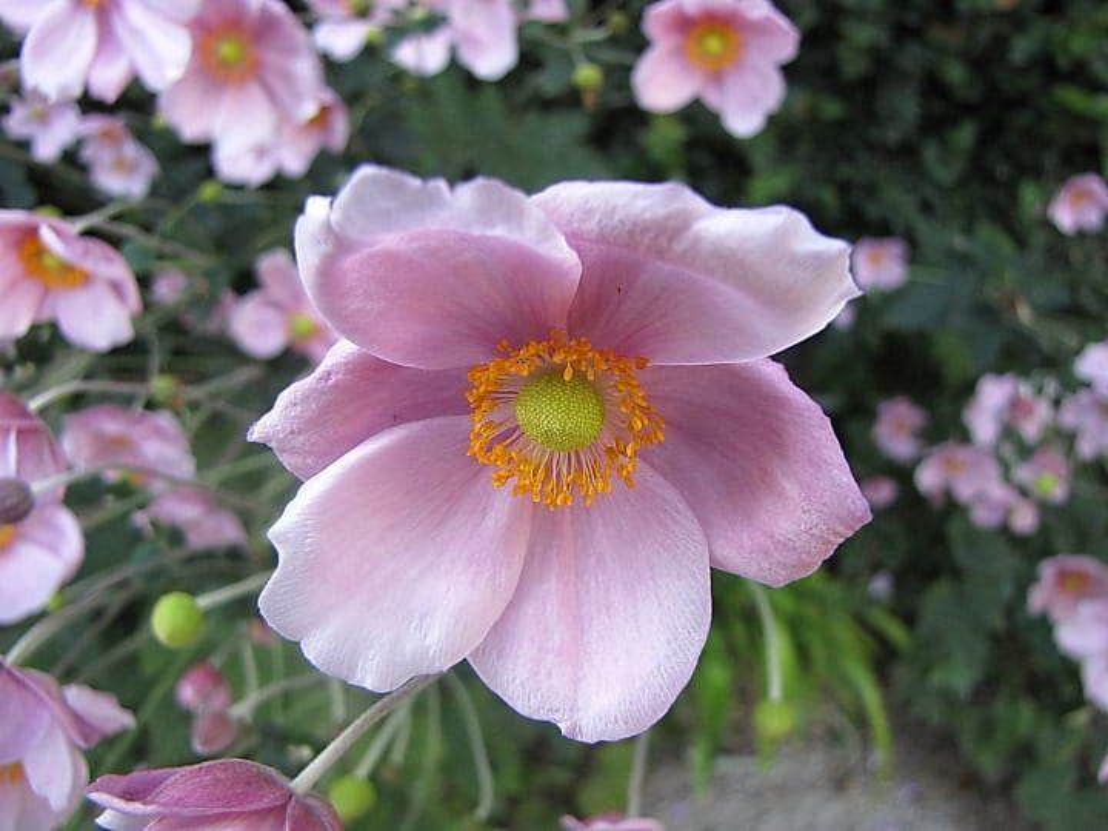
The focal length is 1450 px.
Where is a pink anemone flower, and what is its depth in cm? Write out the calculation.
Pixel: (551, 434)
Endpoints: (260, 600), (847, 277)
Size in the image = sqrt((847 - 260)**2 + (600 - 277)**2) = 670 px
True size ~ 7.0 cm
Depth = focal length * true size / size in the image = 1450 * 7.0 / 670 = 15.1 cm
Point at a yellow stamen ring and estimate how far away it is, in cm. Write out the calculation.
Pixel: (560, 419)
Endpoints: (473, 411), (664, 428)
Size in the image = sqrt((664 - 473)**2 + (428 - 411)**2) = 192 px
True size ~ 2.1 cm
Depth = focal length * true size / size in the image = 1450 * 2.1 / 192 = 15.9 cm
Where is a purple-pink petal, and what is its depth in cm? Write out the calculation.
Pixel: (605, 613)
Endpoints: (547, 717), (673, 490)
Size in the image = sqrt((673 - 547)**2 + (717 - 490)**2) = 260 px
True size ~ 2.8 cm
Depth = focal length * true size / size in the image = 1450 * 2.8 / 260 = 15.6 cm
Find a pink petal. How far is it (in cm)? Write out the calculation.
Pixel: (694, 271)
Endpoints: (534, 200), (854, 296)
Size in the image = sqrt((854 - 534)**2 + (296 - 200)**2) = 334 px
True size ~ 3.1 cm
Depth = focal length * true size / size in the image = 1450 * 3.1 / 334 = 13.5 cm
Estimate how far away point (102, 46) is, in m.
0.20
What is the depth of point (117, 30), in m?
0.20
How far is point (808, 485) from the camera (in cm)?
14.8
